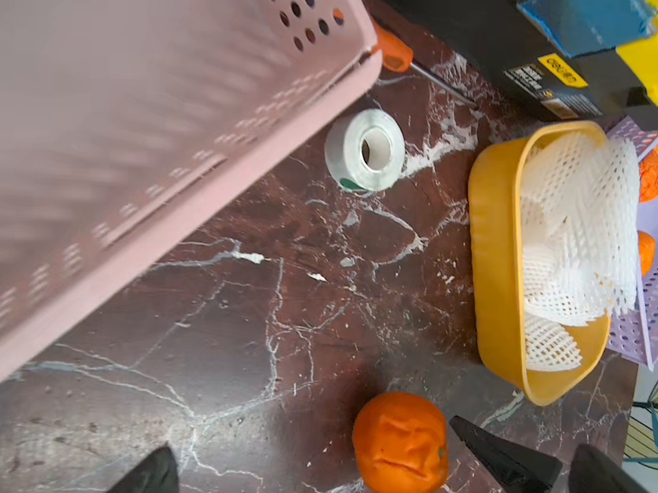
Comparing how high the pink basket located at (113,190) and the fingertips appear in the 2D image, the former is higher.
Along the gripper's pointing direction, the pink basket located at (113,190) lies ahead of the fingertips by 0.140m.
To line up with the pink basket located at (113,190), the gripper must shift left.
